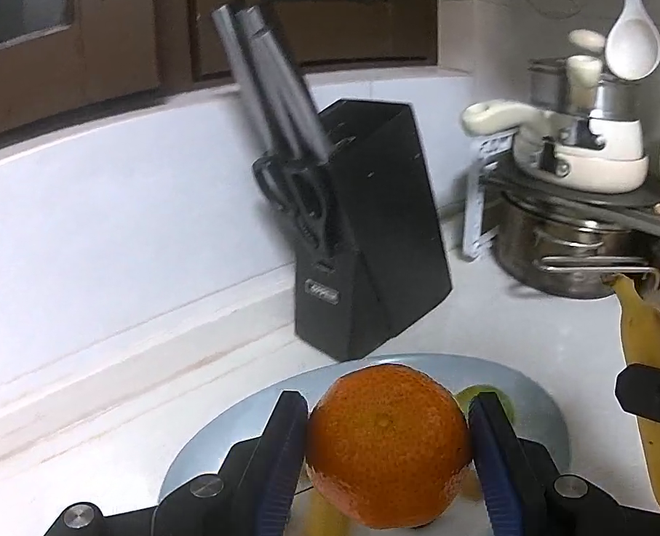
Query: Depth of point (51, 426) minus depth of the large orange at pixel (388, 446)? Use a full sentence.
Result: Taking the large orange at pixel (388, 446) as the reference, point (51, 426) is farther away by 25.0 cm.
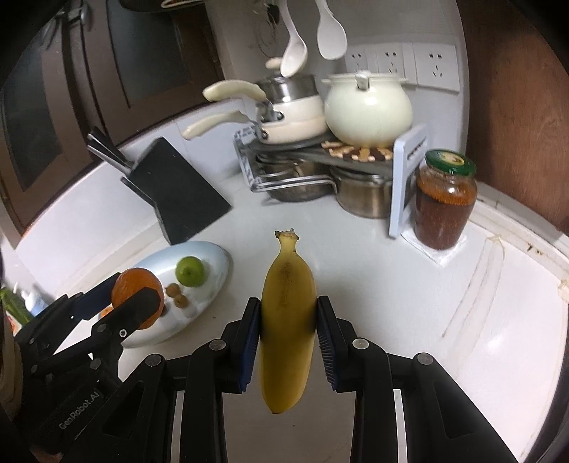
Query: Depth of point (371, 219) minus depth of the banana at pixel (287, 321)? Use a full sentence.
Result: Taking the banana at pixel (287, 321) as the reference, point (371, 219) is farther away by 28.8 cm.
